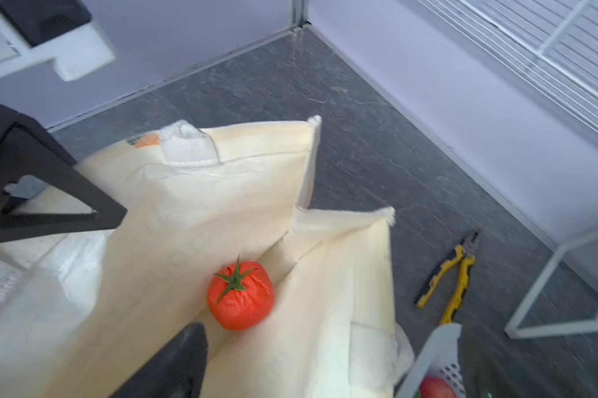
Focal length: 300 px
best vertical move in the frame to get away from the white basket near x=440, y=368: up
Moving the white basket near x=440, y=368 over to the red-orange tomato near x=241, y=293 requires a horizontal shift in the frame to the left.
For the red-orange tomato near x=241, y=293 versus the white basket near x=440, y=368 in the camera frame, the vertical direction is up.
